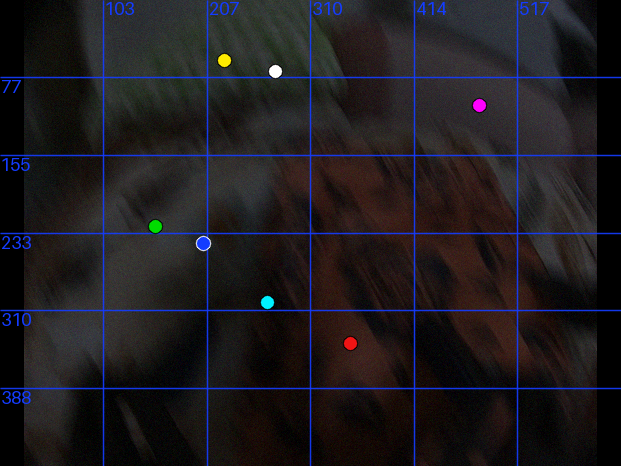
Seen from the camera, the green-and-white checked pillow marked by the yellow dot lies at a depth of 10 inches.
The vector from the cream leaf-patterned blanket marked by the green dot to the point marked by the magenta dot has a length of 23 inches.
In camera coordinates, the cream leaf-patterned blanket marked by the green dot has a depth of 8 inches.
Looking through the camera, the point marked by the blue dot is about 7 inches away.
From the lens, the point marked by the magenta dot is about 13 inches away.
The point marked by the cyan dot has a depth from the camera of 5 inches.
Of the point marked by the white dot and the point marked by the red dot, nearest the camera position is the point marked by the red dot.
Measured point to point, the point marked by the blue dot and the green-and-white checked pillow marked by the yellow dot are 11 inches apart.
